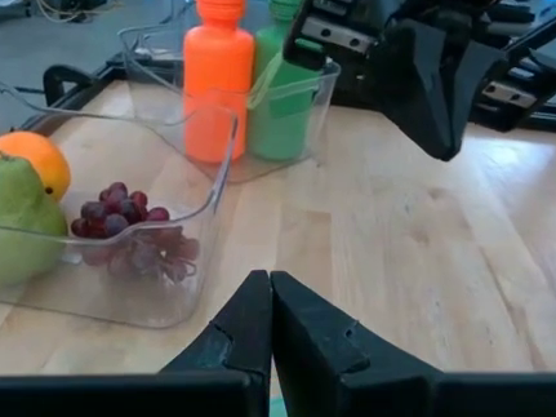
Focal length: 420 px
[request] How far away does the spot at [123, 160] sit from the point where this was shot?
[reply] It's 458 millimeters away.
[request] If you measured straight from the spot at [21, 282] to the spot at [512, 351] with a ruler, what would you get?
[reply] Close to 353 millimeters.
[request] Which of these two is further from the camera: the spot at [510, 124], the spot at [21, 282]?
[reply] The spot at [510, 124], by depth.
